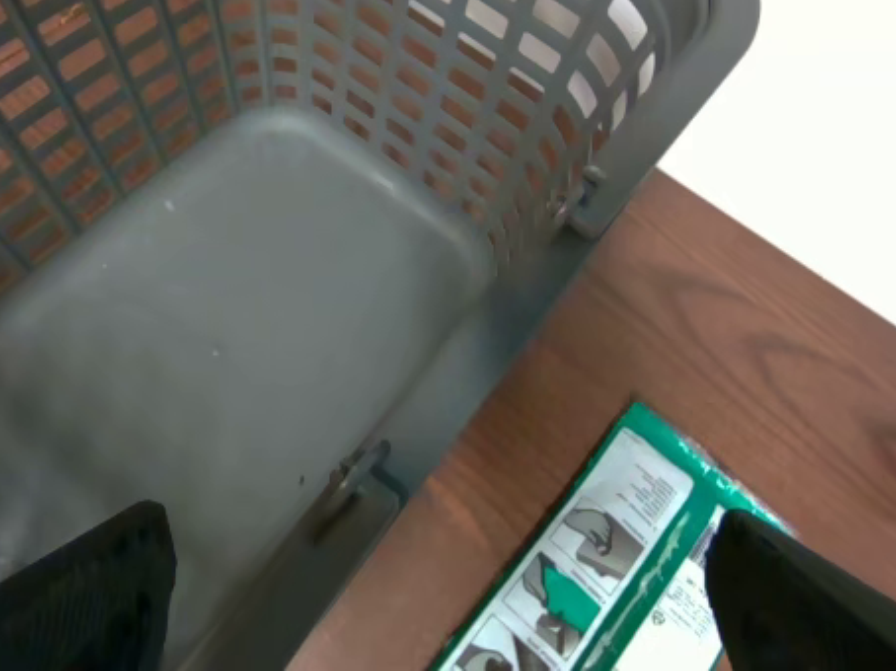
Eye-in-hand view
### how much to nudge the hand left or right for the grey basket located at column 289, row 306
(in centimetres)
11.0 cm to the left.

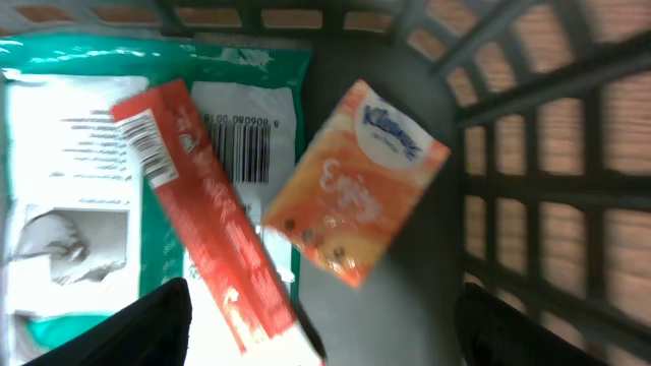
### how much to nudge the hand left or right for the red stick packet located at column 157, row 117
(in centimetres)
7.4 cm to the left.

